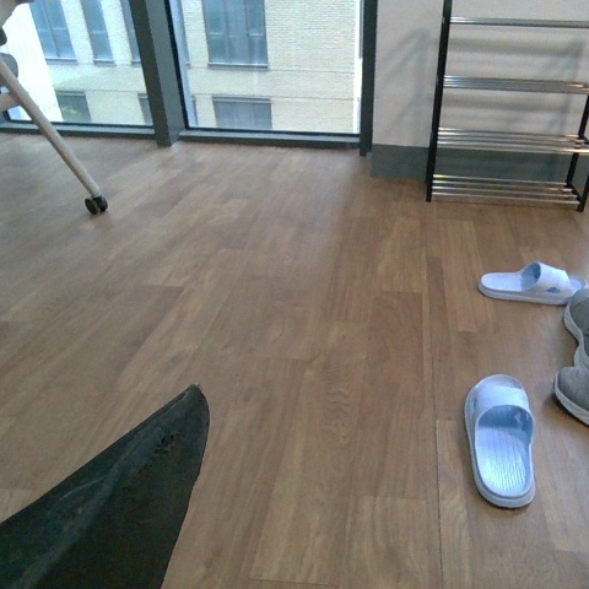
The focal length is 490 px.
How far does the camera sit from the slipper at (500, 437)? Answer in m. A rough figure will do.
0.73m
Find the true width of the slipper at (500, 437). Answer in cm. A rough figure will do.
10cm
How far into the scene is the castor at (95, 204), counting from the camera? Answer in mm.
1488mm
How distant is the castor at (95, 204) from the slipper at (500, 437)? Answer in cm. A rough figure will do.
136cm
